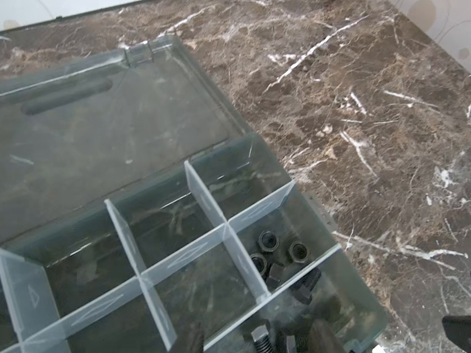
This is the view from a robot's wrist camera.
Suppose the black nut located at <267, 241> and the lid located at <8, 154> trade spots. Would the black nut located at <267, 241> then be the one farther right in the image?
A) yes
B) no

B)

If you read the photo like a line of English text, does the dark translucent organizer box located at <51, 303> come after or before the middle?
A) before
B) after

A)

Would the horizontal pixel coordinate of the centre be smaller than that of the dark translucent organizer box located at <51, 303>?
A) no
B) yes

A)

